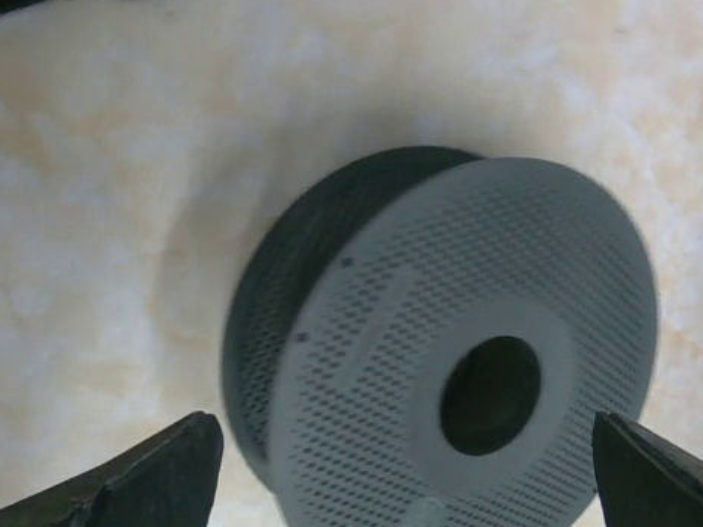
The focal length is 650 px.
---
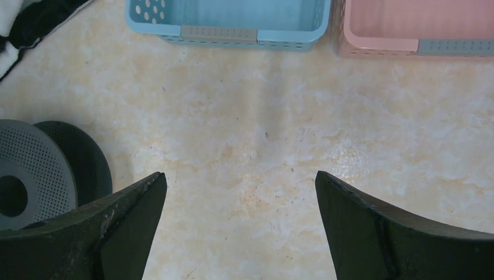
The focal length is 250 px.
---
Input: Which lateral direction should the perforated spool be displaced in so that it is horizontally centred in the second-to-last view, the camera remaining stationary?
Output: left
